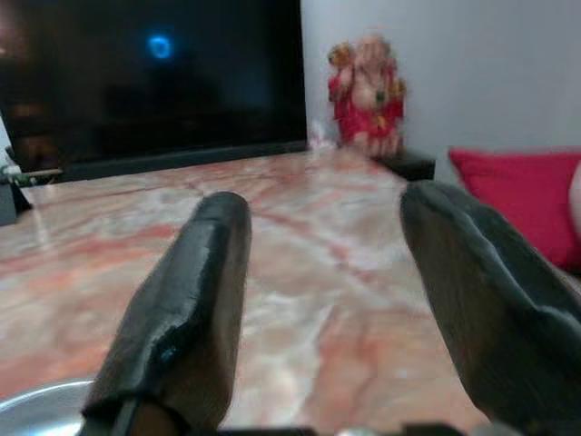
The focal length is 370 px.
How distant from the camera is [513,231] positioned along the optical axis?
69 mm

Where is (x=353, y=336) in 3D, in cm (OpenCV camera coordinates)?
(5.2, 9.9, 29.2)

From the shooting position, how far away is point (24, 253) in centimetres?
47.0

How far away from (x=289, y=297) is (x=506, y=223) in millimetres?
288

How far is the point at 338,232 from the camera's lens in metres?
0.46

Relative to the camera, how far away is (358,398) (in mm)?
240

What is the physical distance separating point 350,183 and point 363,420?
0.45 metres

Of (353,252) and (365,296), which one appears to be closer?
(365,296)

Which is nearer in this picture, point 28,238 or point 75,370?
point 75,370

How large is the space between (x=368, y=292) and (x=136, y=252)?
28.3 cm

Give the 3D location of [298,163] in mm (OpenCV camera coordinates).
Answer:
(20, -111, 819)

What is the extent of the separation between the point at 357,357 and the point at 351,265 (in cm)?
12.8

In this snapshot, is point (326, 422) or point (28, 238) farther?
point (28, 238)

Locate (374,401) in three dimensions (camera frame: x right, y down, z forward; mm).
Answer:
(56, 123, 237)

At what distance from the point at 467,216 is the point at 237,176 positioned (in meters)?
0.69

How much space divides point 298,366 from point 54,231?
44.6 cm

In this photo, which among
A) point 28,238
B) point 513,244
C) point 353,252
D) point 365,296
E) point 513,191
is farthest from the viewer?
point 513,191

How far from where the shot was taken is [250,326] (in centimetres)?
31.2

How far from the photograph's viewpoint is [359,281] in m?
0.36

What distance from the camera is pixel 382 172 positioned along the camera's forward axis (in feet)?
2.27

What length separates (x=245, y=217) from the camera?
89mm

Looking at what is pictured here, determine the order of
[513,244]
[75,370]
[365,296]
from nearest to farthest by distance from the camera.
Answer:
1. [513,244]
2. [75,370]
3. [365,296]

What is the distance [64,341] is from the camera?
1.001 ft
